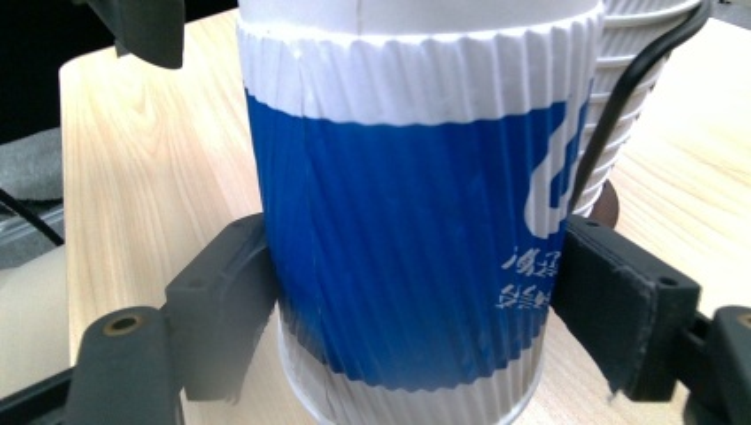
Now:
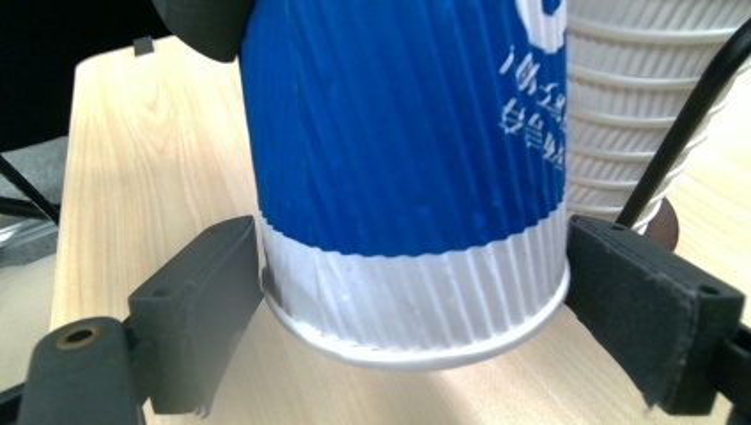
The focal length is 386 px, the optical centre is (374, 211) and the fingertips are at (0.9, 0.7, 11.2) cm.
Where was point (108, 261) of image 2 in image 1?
[115, 260]
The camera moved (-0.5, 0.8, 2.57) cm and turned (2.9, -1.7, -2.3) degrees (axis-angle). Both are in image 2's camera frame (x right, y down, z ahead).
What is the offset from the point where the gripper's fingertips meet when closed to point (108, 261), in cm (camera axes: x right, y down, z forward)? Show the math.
Same point in image 1: (115, 260)
Lens distortion: small
Corrected for the turn = (115, 260) rotated by (-2.9, 1.7, 2.3) degrees = (127, 269)
Parallax in x = 127 - 108 = 19 px
Pixels from centre = 127 - 374 = -247 px
Depth = (focal length * move right - pixels from centre * move ahead) / parallax = (386 * (-0.5) - (-247) * 2.57) / 19 = (-193 - (-634.79)) / 19 = 441.79 / 19 = 23.3 cm
Right of the camera = (x - centre x) * depth / focal length = (108 - 374) * 23.3 / 386 = -16.1 cm
Down from the camera = (y - centre y) * depth / focal length = (261 - 211) * 23.3 / 386 = 3.0 cm
From the fingertips = (right, down, depth) - fingertips = (-16.1, 3.0, 23.3) - (0.9, 0.7, 11.2) = (-17.0, 2.3, 12.1) cm
Would closing now pinch that exact spot? no
